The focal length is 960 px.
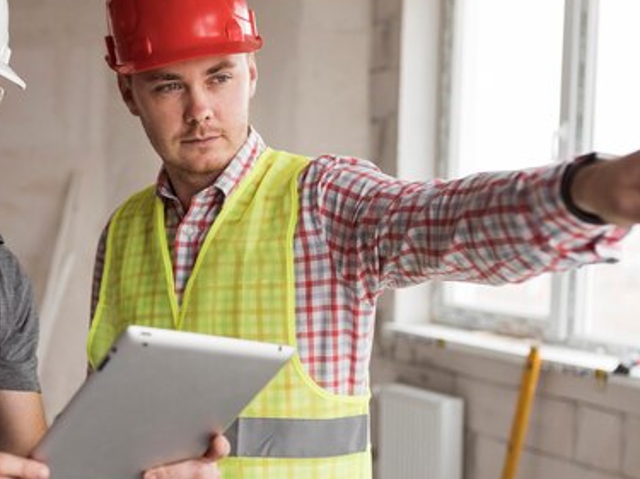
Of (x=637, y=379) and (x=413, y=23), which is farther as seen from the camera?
(x=413, y=23)

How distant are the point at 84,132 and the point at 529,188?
4321 millimetres

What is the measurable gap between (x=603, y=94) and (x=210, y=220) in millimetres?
2645

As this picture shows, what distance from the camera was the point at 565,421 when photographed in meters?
3.80

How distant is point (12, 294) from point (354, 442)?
64 centimetres

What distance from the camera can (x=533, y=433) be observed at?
12.9ft

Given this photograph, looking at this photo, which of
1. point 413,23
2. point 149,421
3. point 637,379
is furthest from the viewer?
point 413,23

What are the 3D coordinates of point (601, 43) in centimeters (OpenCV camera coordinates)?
(112, -79, 397)

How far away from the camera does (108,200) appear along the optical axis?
201 inches

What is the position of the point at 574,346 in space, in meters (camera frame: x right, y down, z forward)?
(1.03, 0.44, 4.02)

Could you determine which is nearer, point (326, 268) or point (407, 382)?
point (326, 268)

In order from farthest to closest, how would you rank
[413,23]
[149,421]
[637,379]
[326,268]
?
[413,23], [637,379], [326,268], [149,421]

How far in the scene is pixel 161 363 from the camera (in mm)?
1029

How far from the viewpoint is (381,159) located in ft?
15.0

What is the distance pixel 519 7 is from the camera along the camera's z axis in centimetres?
432

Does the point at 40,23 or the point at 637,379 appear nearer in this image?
the point at 637,379

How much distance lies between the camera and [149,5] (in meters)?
1.75

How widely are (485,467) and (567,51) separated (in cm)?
177

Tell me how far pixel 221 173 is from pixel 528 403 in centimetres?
236

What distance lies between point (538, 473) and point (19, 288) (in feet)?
9.32

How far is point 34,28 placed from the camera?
5.15 metres

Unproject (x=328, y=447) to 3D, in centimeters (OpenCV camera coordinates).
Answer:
(1, 35, 163)

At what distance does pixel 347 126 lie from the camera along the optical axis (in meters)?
4.65
